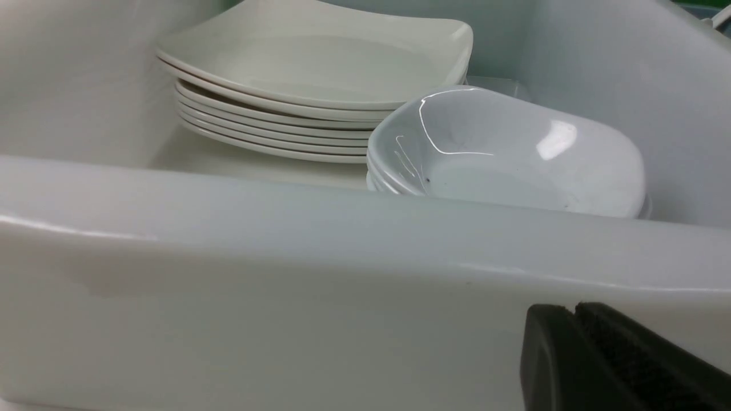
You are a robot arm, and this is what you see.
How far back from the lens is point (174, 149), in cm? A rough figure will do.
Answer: 43 centimetres
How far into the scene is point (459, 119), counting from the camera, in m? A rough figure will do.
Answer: 0.30 metres
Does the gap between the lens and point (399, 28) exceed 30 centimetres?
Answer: yes
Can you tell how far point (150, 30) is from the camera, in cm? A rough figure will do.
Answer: 41 centimetres
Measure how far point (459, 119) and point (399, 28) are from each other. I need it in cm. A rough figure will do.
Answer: 27 centimetres
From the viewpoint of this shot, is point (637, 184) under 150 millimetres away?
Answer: no
